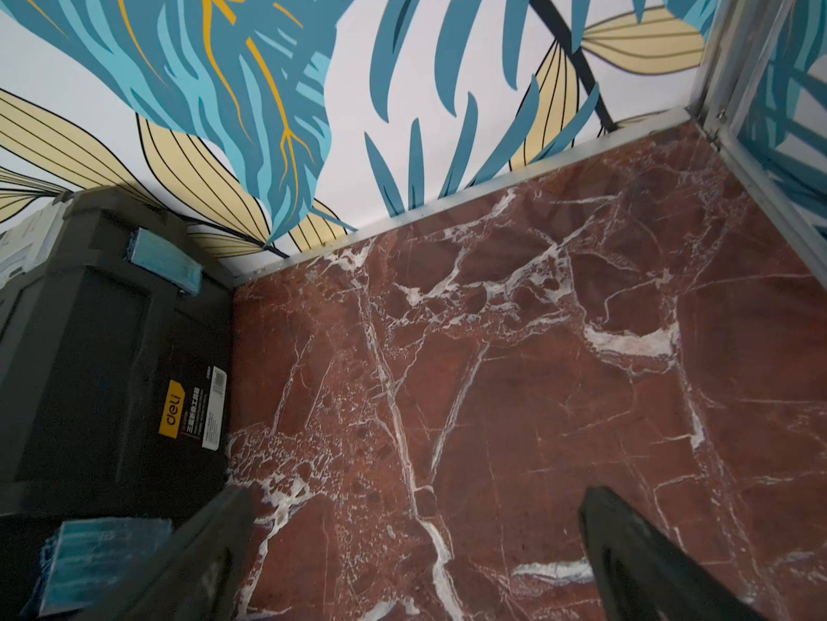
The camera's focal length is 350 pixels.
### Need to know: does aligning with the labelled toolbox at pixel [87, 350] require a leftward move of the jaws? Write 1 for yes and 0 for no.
1

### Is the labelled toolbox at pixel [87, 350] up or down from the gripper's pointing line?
down

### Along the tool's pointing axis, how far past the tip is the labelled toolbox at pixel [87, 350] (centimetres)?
16.9 cm

